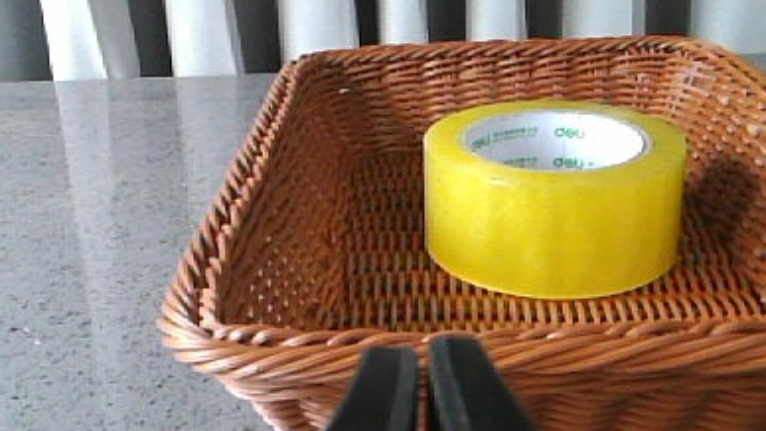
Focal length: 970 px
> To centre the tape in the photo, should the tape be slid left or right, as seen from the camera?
left
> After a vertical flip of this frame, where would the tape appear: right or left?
right
